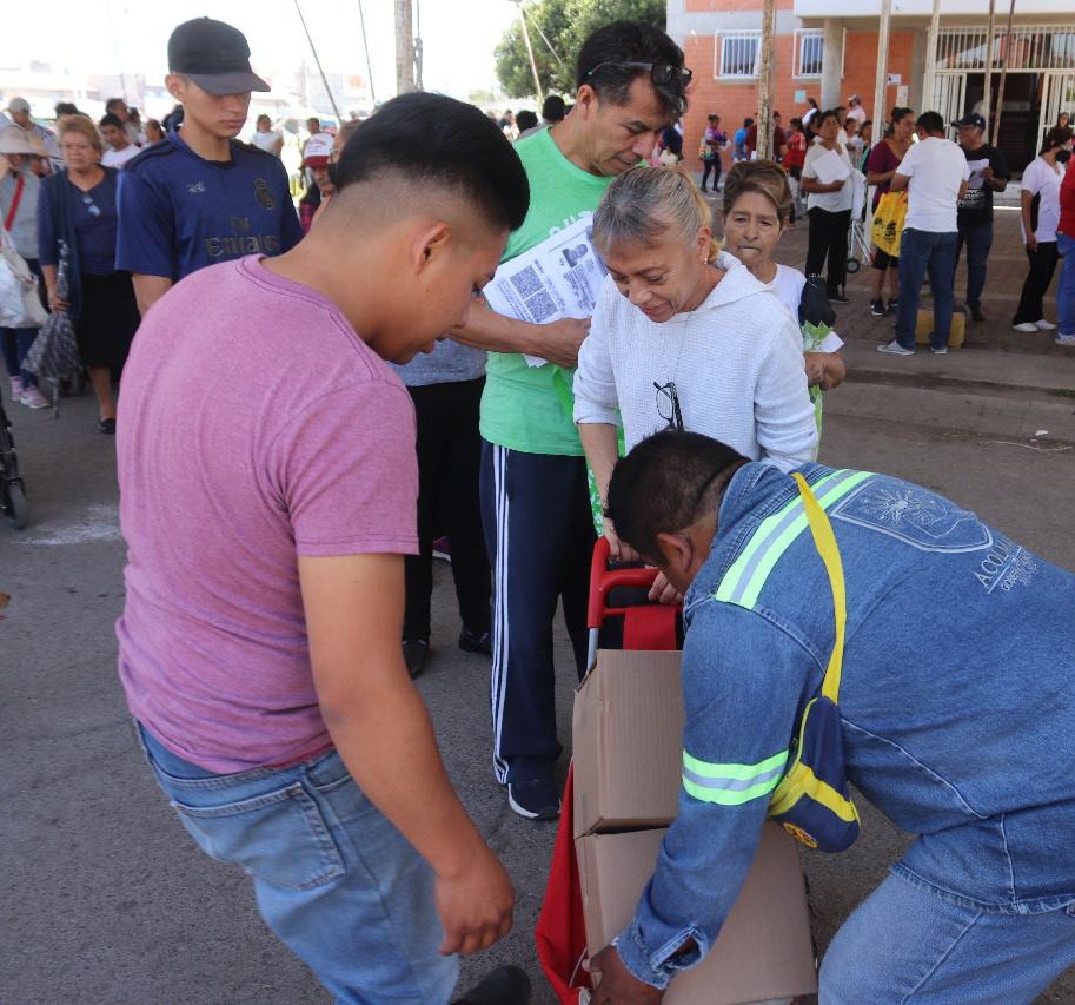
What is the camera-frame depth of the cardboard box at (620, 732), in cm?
201.6
